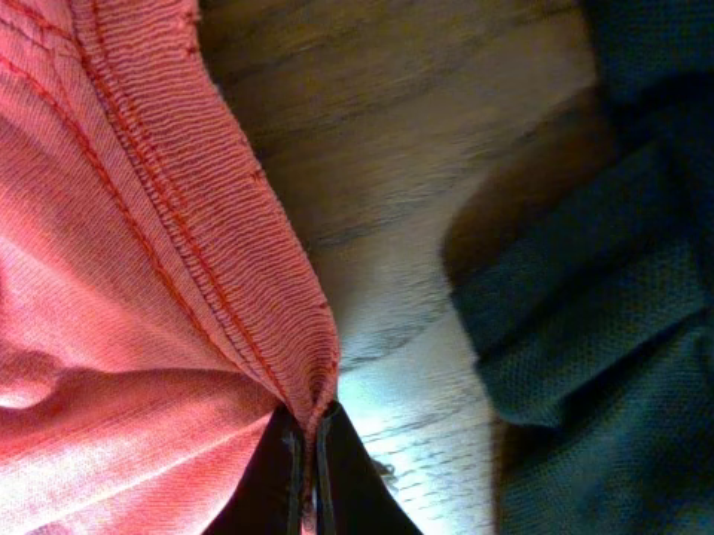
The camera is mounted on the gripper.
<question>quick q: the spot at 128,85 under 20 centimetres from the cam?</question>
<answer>Yes.</answer>
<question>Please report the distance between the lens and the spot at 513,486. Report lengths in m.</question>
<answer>About 0.104 metres.</answer>
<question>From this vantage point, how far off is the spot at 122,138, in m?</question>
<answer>About 0.072 metres.</answer>
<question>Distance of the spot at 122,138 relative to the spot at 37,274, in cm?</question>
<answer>About 2.9 centimetres.</answer>
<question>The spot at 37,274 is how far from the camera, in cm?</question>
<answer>About 7.8 centimetres.</answer>
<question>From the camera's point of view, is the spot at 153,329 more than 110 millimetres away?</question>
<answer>No.</answer>
